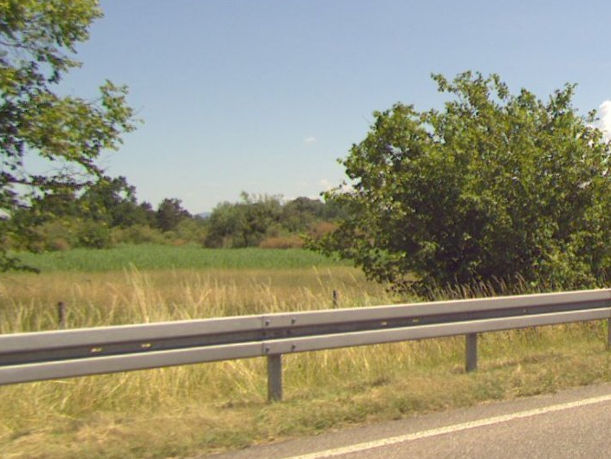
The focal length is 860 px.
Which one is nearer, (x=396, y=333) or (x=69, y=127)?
(x=396, y=333)

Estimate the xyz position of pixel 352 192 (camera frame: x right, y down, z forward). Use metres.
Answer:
(0.85, -0.63, 15.24)

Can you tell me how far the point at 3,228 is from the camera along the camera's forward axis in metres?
11.6

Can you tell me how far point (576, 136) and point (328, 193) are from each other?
170 inches

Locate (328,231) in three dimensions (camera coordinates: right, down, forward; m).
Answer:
(0.44, 0.03, 14.83)

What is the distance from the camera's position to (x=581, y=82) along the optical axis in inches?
580

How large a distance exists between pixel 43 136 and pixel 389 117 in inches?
206

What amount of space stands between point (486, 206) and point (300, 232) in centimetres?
309

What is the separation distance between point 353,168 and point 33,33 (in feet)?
16.1

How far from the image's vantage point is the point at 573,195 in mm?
15430

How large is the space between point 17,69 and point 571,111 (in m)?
8.86

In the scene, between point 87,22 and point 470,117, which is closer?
point 87,22

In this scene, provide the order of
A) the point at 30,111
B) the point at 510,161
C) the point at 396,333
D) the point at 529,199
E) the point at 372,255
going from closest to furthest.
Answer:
the point at 396,333 → the point at 30,111 → the point at 529,199 → the point at 510,161 → the point at 372,255

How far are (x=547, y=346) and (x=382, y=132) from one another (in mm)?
4575

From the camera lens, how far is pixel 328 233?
14.7 m

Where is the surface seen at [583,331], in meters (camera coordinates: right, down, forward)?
(3.72, 1.34, 11.13)

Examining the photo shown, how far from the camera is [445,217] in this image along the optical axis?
51.0 feet

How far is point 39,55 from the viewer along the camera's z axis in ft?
38.1

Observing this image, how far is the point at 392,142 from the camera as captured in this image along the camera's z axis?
13.5m

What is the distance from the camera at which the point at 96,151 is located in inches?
456

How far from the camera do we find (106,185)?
11.8 metres

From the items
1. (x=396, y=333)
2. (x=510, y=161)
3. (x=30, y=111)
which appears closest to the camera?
(x=396, y=333)
